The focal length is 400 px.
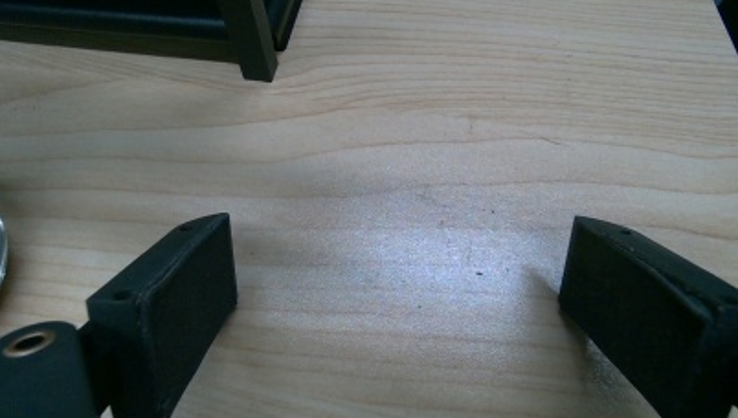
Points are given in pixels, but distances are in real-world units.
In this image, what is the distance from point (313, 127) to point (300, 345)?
8.7 cm

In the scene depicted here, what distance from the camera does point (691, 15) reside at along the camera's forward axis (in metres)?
0.200

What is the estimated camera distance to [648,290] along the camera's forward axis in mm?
82

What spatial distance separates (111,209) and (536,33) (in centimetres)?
20.3

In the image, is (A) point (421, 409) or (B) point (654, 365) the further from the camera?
(A) point (421, 409)

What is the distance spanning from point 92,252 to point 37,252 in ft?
0.065

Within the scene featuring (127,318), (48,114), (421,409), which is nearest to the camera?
(127,318)

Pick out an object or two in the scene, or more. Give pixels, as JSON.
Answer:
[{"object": "rack leg", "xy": [254, 43]}]

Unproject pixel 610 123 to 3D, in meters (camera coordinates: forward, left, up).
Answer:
(0.168, -0.101, 0.036)

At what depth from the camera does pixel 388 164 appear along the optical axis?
15.9 centimetres

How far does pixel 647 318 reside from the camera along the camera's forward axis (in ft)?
0.271

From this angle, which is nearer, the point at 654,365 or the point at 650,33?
the point at 654,365

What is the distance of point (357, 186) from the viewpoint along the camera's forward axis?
15.5cm

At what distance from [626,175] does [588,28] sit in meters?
0.084

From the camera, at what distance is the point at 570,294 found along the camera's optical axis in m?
0.116

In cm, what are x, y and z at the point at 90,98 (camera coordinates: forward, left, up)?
(17.2, 12.2, 4.9)

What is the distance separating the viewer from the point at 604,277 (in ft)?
0.304

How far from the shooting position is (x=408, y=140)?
16.4 cm
